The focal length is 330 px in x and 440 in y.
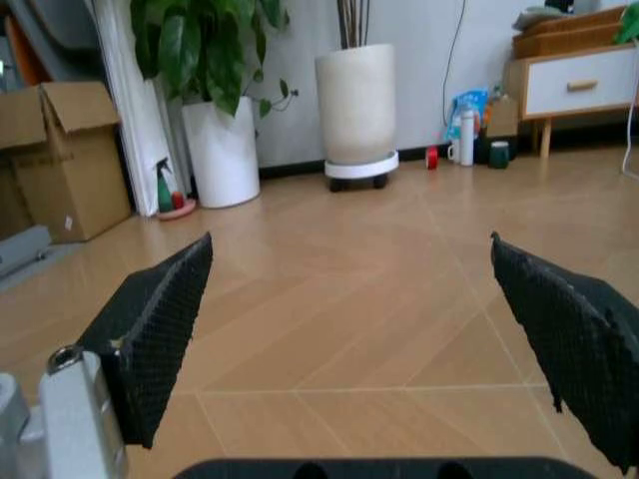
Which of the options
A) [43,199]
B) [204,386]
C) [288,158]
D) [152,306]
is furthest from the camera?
[288,158]

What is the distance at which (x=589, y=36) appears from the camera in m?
1.558

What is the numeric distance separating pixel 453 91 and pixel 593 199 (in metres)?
0.978

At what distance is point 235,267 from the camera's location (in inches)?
44.00

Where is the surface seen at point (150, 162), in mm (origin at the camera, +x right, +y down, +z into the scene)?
(-922, -333, 1770)

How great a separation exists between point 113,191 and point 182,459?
5.266 ft

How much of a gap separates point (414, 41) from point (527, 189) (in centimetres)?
96.7

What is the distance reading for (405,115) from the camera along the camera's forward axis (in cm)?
203.0

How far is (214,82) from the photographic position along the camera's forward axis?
1.549 metres

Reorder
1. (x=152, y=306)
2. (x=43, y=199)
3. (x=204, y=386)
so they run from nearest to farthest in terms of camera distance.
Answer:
(x=152, y=306)
(x=204, y=386)
(x=43, y=199)

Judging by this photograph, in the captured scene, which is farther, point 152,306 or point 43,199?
point 43,199

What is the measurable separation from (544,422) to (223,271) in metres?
0.921

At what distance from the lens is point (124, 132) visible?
68.90 inches

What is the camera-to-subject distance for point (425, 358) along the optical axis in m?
0.652

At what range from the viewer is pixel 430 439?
1.674 ft

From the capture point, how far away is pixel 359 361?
672 mm

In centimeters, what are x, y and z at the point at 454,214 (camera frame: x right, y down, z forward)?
(53.4, -8.4, 125.4)

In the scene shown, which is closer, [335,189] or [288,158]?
[335,189]

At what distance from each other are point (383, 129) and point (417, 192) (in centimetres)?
28.8

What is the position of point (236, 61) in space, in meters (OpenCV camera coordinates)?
(-0.386, -0.645, 1.524)

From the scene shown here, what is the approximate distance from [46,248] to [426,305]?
5.482 ft

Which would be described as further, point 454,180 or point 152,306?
point 454,180

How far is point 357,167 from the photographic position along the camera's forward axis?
161.2 cm
